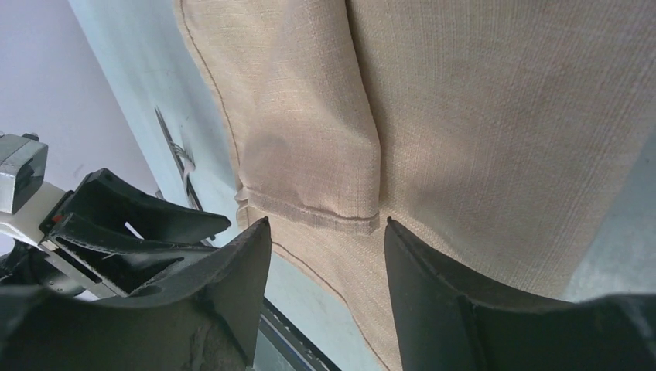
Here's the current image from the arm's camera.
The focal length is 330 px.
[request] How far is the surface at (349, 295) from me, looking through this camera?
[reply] It's about 24.2 centimeters away.
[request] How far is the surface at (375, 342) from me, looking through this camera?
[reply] It's about 21.9 centimeters away.
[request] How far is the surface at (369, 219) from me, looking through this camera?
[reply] It's about 15.6 centimeters away.
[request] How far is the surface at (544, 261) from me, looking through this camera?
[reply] It's about 12.0 centimeters away.
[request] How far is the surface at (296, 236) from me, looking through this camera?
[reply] It's about 27.4 centimeters away.
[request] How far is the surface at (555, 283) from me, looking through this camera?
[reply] It's about 12.0 centimeters away.
